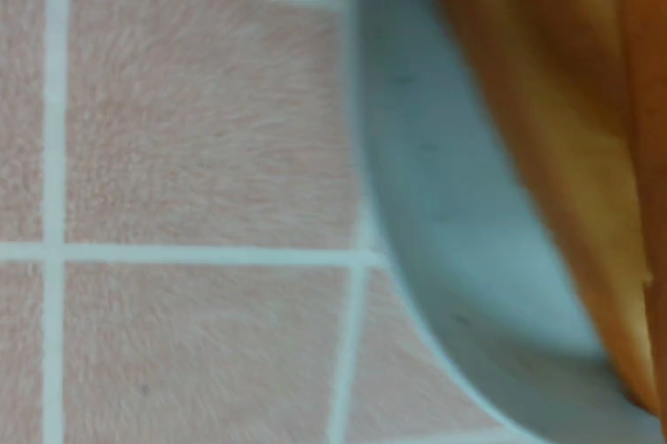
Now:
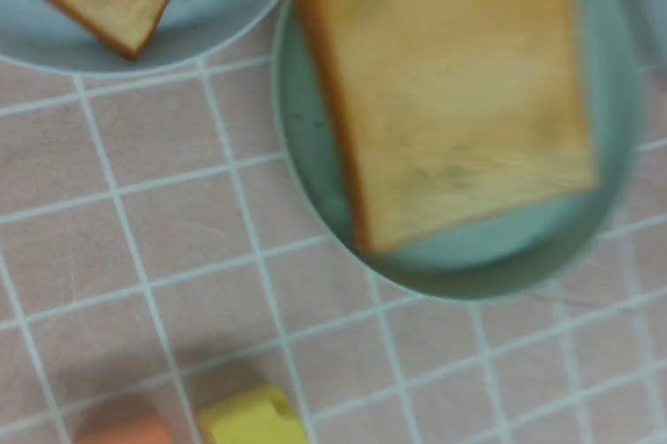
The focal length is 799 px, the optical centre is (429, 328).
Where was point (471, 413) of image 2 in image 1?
out of view
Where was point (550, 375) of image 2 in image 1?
out of view
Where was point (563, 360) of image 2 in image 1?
out of view
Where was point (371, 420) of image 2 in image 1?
out of view
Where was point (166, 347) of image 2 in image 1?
out of view
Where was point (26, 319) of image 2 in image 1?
out of view
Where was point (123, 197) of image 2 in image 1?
out of view
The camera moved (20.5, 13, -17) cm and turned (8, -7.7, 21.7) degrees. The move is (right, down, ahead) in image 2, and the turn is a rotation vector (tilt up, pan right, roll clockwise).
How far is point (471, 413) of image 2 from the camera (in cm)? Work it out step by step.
Same point in image 1: out of view, so can't triangulate
Estimated depth ≈ 42.5 cm
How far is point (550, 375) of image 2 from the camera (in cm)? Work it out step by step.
Same point in image 1: out of view, so can't triangulate
Estimated depth ≈ 44.7 cm
